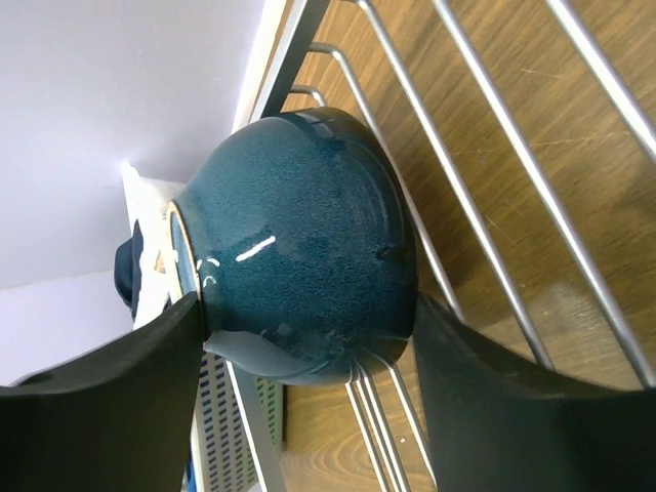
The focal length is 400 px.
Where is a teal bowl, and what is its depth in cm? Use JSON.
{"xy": [292, 233], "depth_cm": 12.0}
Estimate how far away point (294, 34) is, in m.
0.147
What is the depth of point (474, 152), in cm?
16.8
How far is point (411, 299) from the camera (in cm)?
13.0
